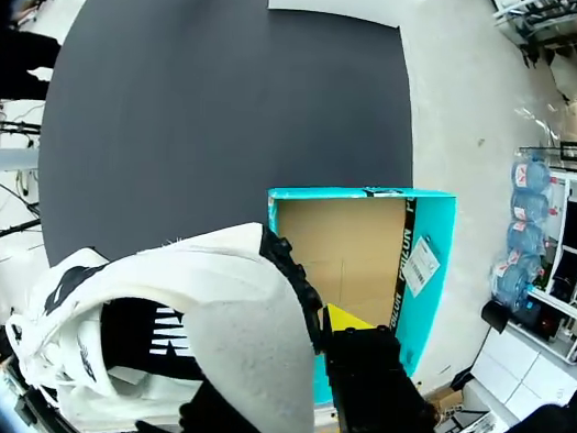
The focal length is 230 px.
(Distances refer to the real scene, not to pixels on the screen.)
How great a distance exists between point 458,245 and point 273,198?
1729 mm

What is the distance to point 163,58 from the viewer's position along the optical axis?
0.347 m

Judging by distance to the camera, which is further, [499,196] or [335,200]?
[499,196]

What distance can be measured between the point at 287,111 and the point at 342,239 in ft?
0.873

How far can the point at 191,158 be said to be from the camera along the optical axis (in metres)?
0.395

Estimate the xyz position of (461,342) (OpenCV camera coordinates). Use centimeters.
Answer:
(175.0, 130.9, 162.0)

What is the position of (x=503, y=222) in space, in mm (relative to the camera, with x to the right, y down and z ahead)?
(1948, 43, 1419)

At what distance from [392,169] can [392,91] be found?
0.572 feet

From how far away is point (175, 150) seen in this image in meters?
0.388

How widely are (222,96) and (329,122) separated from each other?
0.684 ft

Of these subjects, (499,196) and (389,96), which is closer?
(389,96)

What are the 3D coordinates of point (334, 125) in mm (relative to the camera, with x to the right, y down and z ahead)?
(85, -173, 409)

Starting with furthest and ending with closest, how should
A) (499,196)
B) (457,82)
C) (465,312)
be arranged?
(465,312), (499,196), (457,82)

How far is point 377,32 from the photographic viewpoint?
375 millimetres

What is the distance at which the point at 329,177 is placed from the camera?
42.5cm

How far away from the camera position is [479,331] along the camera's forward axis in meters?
1.640

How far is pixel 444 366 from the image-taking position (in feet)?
5.463

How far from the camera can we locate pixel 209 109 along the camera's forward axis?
382 millimetres

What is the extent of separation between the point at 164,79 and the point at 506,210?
2.460 metres

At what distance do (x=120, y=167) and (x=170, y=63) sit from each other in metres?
0.236

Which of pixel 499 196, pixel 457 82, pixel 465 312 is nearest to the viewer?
pixel 457 82

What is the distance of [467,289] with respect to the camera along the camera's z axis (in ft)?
4.870
